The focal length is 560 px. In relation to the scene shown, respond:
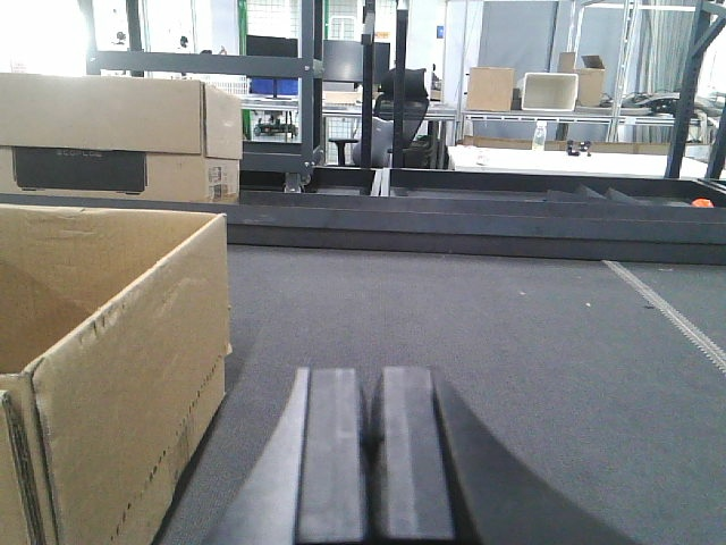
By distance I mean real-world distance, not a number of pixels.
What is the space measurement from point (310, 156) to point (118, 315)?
4.548 ft

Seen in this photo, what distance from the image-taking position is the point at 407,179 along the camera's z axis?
1.856 m

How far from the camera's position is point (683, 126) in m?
2.084

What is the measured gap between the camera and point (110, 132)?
1.047 metres

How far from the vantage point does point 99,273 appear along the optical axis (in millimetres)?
539

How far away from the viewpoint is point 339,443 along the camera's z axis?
0.278 feet

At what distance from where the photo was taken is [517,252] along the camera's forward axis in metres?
1.025

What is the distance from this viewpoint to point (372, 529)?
71mm

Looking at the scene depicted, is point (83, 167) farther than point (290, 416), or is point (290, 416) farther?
point (83, 167)

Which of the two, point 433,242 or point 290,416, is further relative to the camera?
point 433,242

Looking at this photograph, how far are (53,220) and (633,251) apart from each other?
3.007ft

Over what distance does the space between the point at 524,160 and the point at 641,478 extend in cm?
197.2

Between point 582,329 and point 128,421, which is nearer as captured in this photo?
point 128,421

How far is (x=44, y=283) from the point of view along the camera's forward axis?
0.537m

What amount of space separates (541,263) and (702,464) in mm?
515

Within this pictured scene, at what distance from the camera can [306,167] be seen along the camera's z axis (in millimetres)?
1655

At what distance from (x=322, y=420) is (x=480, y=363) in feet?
1.967

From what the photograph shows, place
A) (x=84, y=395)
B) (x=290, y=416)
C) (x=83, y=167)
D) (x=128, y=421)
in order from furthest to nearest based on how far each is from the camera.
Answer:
(x=83, y=167) → (x=128, y=421) → (x=84, y=395) → (x=290, y=416)

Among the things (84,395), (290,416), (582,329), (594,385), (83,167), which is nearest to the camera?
(290,416)

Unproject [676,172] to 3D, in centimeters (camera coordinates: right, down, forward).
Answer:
(119.3, -31.3, 215.0)

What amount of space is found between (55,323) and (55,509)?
32.2 centimetres

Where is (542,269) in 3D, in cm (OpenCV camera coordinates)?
(31.0, 2.6, 96.8)

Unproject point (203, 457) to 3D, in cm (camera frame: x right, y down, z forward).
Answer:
(-14.0, 17.9, 50.0)
